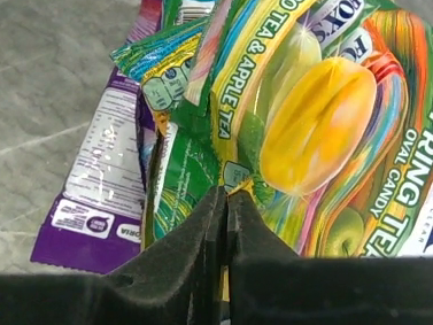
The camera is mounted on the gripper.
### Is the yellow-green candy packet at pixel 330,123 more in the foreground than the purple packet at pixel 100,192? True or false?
true

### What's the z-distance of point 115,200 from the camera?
approximately 0.242 m

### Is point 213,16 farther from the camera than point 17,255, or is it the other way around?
point 17,255

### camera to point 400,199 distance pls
approximately 0.168 m

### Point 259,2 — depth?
approximately 0.146 m

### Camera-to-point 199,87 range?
approximately 0.150 m

